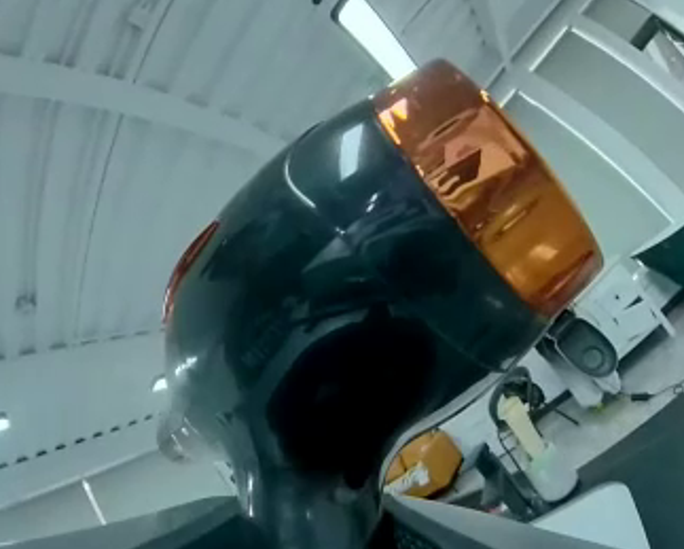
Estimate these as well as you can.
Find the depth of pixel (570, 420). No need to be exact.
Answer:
2.2 m
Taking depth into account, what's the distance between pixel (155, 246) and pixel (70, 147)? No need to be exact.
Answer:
1.0 m
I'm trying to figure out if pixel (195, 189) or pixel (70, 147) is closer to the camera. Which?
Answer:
pixel (70, 147)
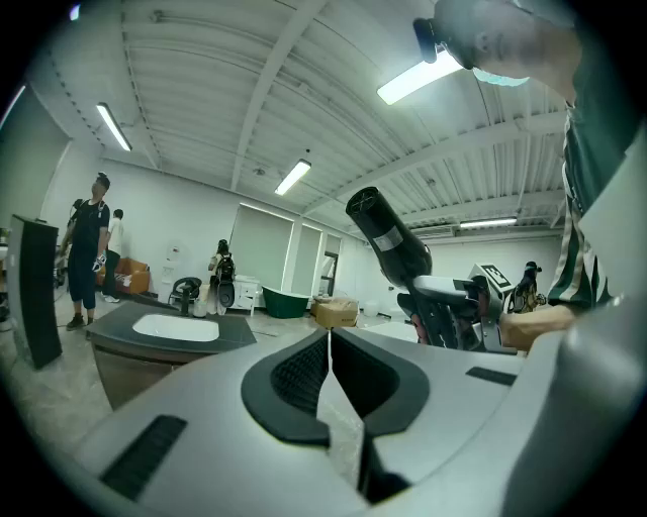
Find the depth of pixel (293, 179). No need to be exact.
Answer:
2.3 m
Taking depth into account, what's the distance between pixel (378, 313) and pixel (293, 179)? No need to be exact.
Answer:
5.1 m
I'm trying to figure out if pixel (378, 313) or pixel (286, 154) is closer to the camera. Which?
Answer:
pixel (286, 154)
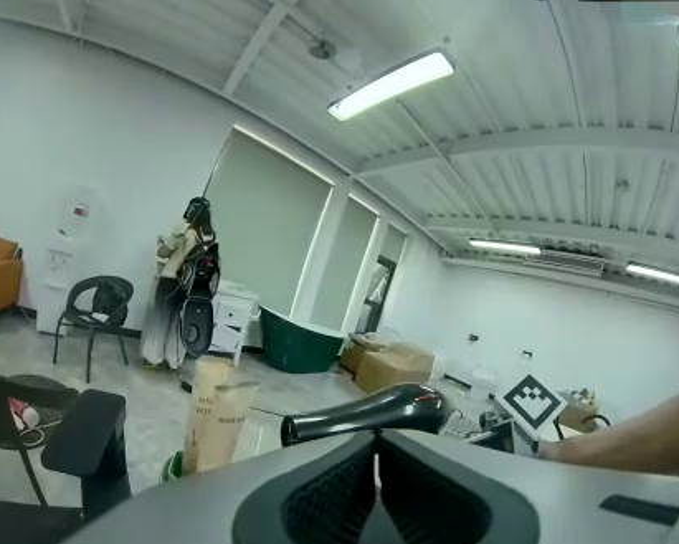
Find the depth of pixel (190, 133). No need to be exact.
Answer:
2.6 m
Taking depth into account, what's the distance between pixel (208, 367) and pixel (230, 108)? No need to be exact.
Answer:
3.5 m
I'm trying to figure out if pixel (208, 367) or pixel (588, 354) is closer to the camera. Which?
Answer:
pixel (208, 367)
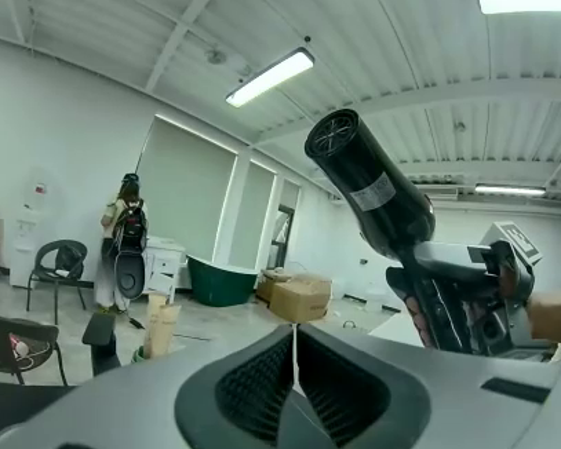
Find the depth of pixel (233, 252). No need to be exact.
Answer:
3.9 m
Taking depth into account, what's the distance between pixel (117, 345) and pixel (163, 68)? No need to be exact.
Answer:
2.9 m
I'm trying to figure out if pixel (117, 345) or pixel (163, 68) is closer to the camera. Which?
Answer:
pixel (117, 345)
